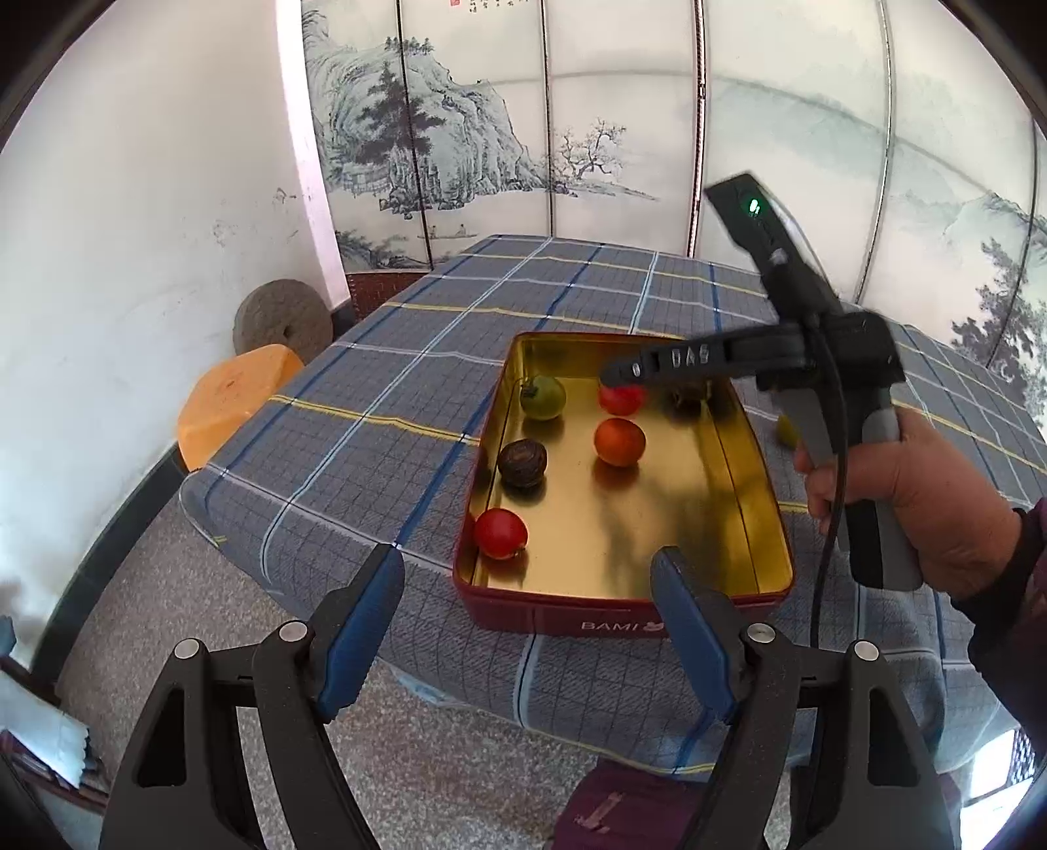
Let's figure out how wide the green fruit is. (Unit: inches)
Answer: 1.5 in.
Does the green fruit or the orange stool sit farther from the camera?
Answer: The orange stool.
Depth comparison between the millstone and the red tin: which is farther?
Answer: The millstone.
